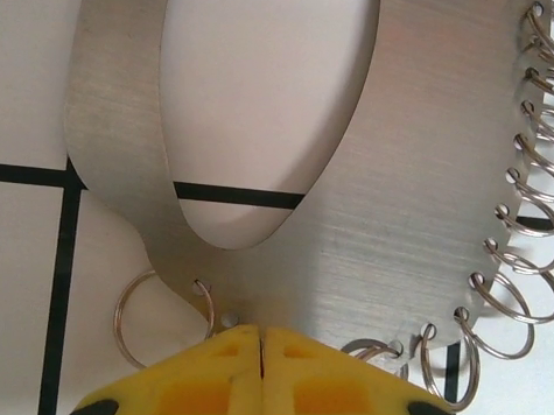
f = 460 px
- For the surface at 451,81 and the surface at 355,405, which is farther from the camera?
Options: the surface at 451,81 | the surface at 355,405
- the surface at 451,81
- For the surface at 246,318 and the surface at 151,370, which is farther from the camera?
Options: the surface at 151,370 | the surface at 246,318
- the surface at 246,318
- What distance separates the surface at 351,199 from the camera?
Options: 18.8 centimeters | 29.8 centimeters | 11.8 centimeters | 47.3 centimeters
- 11.8 centimeters
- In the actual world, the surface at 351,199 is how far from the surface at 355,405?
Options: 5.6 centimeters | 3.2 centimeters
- 5.6 centimeters
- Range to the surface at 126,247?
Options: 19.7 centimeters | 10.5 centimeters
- 10.5 centimeters
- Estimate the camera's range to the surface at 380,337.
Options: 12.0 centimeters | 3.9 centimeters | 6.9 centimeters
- 12.0 centimeters
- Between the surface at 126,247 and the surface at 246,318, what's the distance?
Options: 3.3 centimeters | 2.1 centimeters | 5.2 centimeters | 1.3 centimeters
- 3.3 centimeters
